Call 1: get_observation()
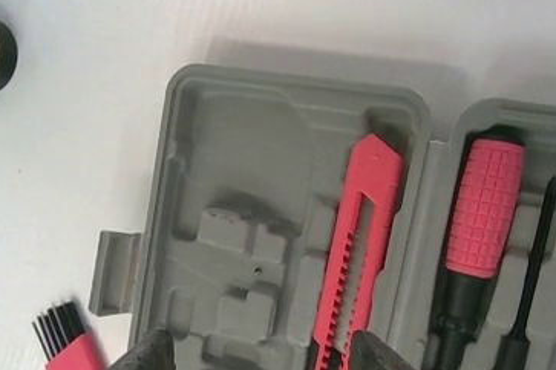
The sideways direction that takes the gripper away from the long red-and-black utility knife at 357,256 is left.
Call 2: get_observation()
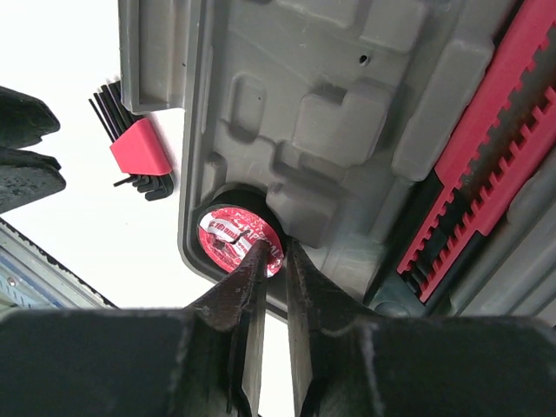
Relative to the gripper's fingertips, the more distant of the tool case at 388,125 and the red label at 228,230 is the tool case.
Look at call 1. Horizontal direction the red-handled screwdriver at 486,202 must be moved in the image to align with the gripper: left.
